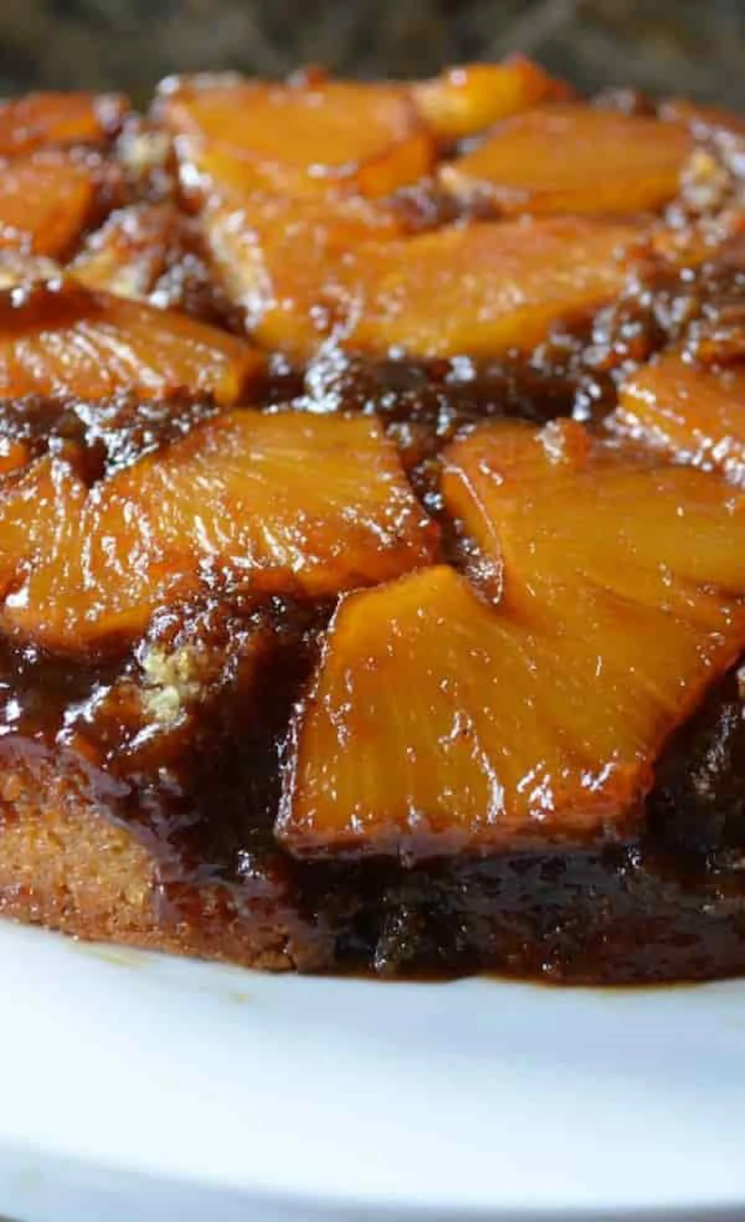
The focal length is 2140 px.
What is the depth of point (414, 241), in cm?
38.9
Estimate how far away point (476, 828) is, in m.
0.306
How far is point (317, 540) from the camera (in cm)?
32.8
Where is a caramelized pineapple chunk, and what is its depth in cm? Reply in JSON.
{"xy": [486, 286], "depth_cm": 37.6}
